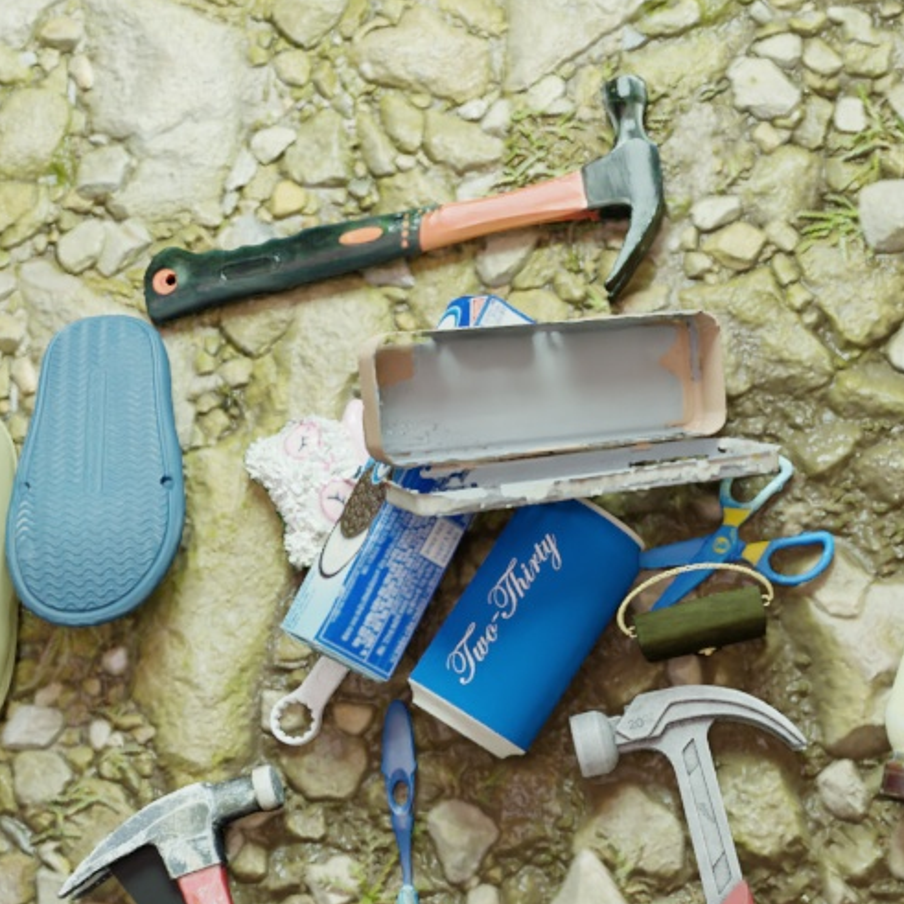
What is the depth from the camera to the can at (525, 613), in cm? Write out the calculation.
Opposite edges: (600, 508), (455, 732)
Real size parallel to the image plane ≈ 15.2 cm
Apparent size = sqrt((600 - 455)^2 + (732 - 508)^2) = 267 px
Focal length ≈ 1690 px
Depth = focal length * real size / apparent size = 1690 * 15.2 / 267 = 96.2 cm
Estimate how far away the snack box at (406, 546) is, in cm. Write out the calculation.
Opposite edges: (513, 306), (333, 658)
Real size parallel to the image plane ≈ 22.9 cm
Apparent size = sqrt((513 - 333)^2 + (658 - 306)^2) = 395 px
Depth = focal length * real size / apparent size = 1690 * 22.9 / 395 = 98.0 cm
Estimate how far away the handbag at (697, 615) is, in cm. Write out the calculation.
Opposite edges: (613, 619), (773, 593)
Real size parallel to the image plane ≈ 8.6 cm
Apparent size = sqrt((773 - 613)^2 + (619 - 593)^2) = 162 px
Depth = focal length * real size / apparent size = 1690 * 8.6 / 162 = 89.7 cm
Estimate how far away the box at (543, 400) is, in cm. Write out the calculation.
Opposite edges: (385, 490), (780, 450)
Real size parallel to the image plane ≈ 21.8 cm
Apparent size = sqrt((780 - 385)^2 + (490 - 450)^2) = 397 px
Depth = focal length * real size / apparent size = 1690 * 21.8 / 397 = 92.8 cm
